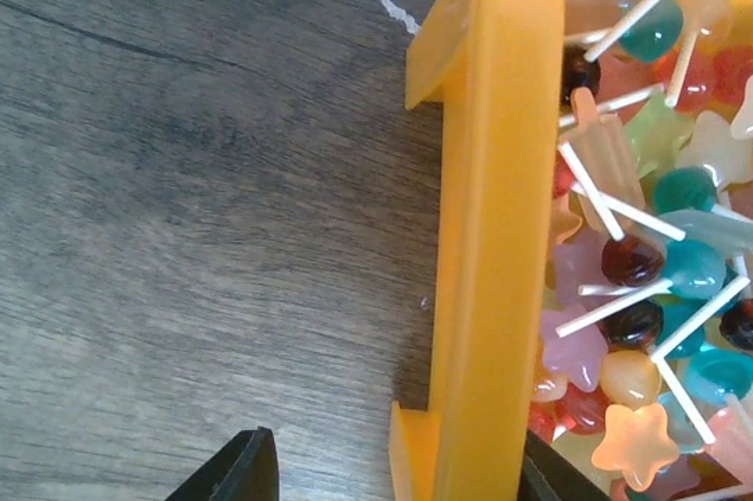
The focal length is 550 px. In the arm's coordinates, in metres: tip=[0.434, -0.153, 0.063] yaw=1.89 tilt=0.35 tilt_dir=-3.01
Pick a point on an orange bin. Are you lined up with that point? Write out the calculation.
Orange bin: at (483, 54)
Where the gripper would land: (372, 373)
Error right in the image ~ 0.009 m
Error up in the image ~ 0.060 m
Image right, in the arm's axes = (cos(yaw), sin(yaw)) = (cos(1.89), sin(1.89)) = (-0.314, 0.949)
Image up, in the arm's axes = (-sin(yaw), cos(yaw)) = (-0.949, -0.314)
Move = error right * image right + error up * image up = 0.009 * (-0.314, 0.949) + 0.060 * (-0.949, -0.314) = (-0.060, -0.010) m
Target = tip + move = (0.434, -0.153) + (-0.060, -0.010) = (0.374, -0.163) m
Distance to move = sqrt((-0.060)**2 + (-0.010)**2) = 0.061 m
Lined up (within 0.02 m)? 0.061 >= 0.02, so no
